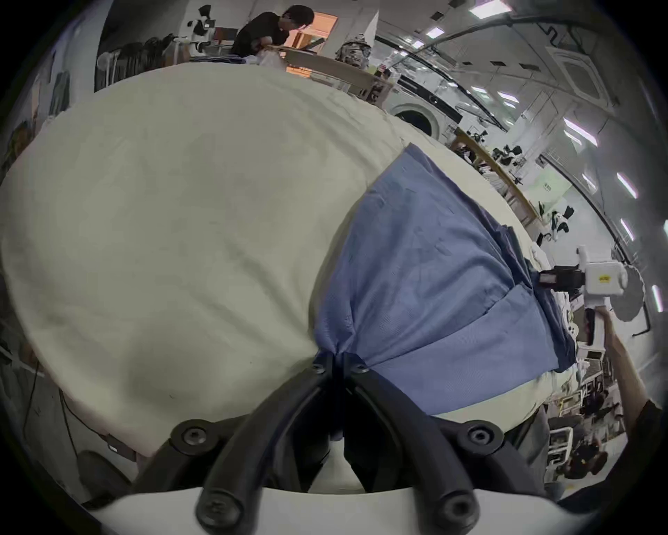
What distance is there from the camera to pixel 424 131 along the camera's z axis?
121.7cm

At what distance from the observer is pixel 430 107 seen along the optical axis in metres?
1.023

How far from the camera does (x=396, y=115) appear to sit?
115.4 cm

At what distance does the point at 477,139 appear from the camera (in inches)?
173.85

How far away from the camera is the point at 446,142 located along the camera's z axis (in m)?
1.229

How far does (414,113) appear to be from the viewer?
1110 mm
